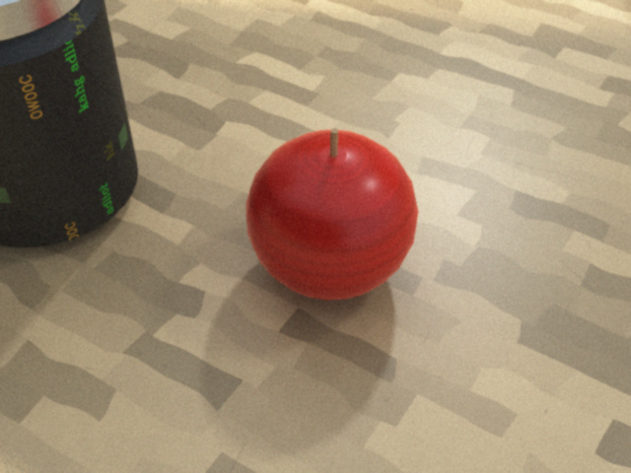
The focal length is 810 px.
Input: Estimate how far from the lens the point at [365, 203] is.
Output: 260 mm.
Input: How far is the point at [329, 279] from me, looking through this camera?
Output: 267 mm.
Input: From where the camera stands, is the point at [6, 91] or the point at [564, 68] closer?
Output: The point at [6, 91].
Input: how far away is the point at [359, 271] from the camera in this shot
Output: 266 mm.
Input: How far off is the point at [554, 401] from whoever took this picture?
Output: 268 mm.
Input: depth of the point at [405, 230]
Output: 271 mm.
